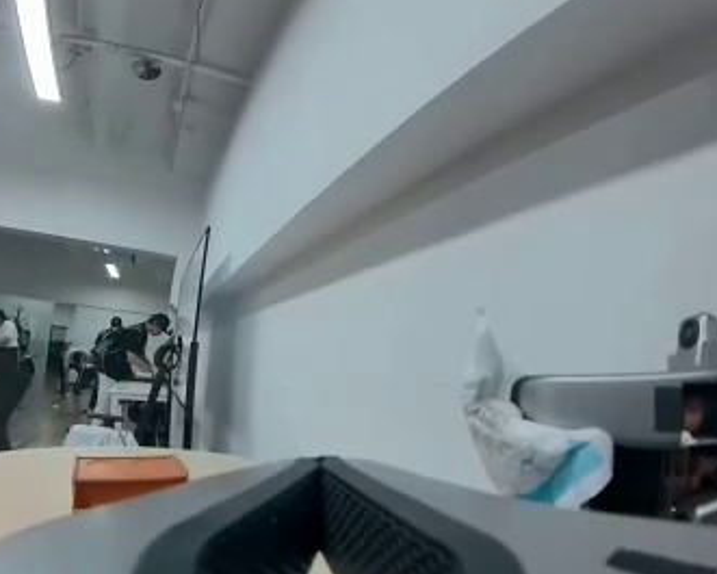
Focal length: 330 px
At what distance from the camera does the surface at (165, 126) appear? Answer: 2.67 meters.
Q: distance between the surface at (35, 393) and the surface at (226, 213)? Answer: 4.90 meters.
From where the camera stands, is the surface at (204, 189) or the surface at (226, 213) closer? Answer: The surface at (226, 213).
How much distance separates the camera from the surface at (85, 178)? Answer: 2.61 meters.
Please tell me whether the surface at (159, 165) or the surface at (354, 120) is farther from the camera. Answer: The surface at (159, 165).
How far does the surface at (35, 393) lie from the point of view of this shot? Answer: 3.47 meters.
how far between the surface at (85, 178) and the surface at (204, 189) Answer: 1.30 meters.
